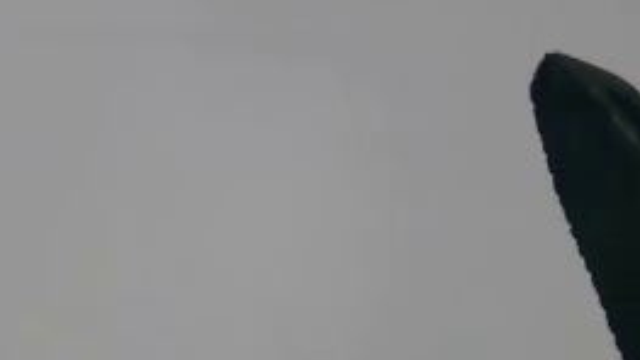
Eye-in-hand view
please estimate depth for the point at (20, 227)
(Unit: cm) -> 25.7
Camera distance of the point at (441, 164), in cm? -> 32.2
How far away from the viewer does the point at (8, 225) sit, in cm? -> 25.7
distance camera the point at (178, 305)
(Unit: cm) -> 25.3
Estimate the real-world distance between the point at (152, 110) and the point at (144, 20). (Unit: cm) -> 5.7
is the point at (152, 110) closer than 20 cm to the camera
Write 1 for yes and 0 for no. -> 0
